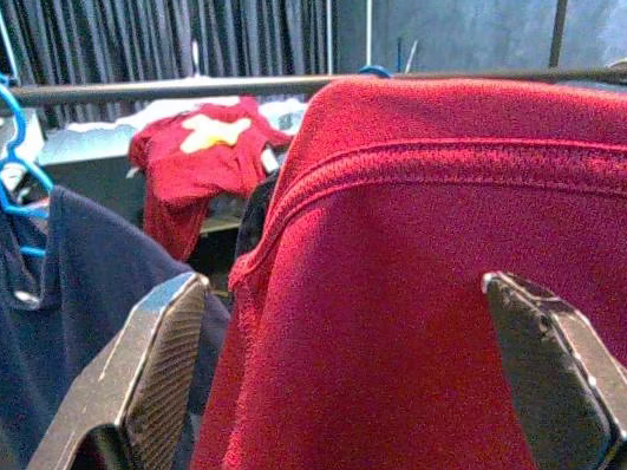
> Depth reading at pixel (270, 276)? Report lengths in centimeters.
12.1 cm
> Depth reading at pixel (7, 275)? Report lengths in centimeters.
42.4 cm
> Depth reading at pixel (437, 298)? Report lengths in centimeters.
11.3 cm
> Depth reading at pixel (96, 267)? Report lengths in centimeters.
44.2 cm
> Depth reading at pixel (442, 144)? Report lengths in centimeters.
10.7 cm
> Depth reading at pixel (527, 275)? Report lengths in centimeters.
10.7 cm
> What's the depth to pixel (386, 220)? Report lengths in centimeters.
11.0 cm
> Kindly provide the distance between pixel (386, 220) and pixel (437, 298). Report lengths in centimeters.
2.2 cm
